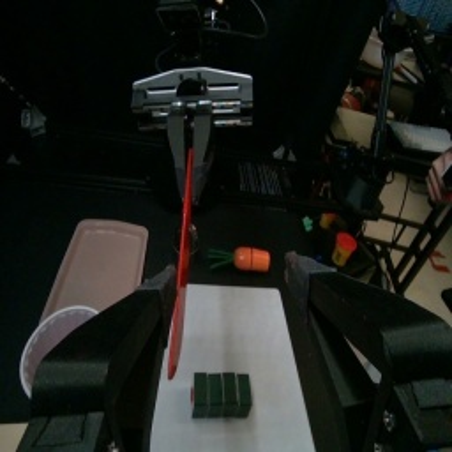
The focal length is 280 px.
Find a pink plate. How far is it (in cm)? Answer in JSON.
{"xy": [99, 276], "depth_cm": 50.9}
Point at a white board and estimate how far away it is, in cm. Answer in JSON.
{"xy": [246, 327], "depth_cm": 51.5}
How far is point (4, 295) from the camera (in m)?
0.450
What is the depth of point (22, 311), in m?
0.442
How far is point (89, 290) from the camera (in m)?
0.488
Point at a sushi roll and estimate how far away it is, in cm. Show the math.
Pixel: (221, 392)
Endpoints: (195, 395), (251, 395)
Size in pixels = 251 − 195 = 56 px
Actual size ≈ 8.3 cm
Depth = focal length × actual size / size in pixels = 280 × 8.3 / 56 = 41.5 cm
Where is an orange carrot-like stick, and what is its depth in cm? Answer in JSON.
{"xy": [246, 258], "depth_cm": 57.0}
